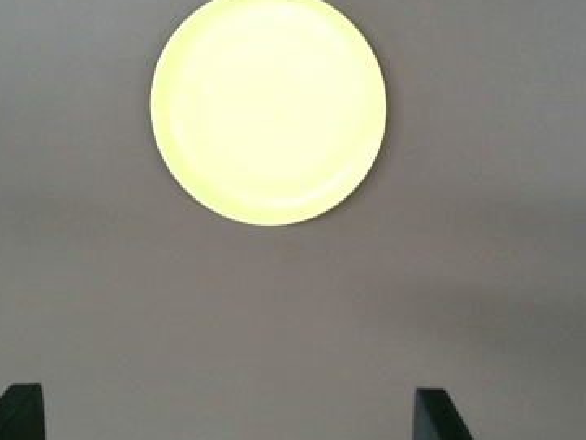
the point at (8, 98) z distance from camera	523 mm
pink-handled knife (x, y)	not in frame
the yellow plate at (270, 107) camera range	497 mm
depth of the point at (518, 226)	502 mm
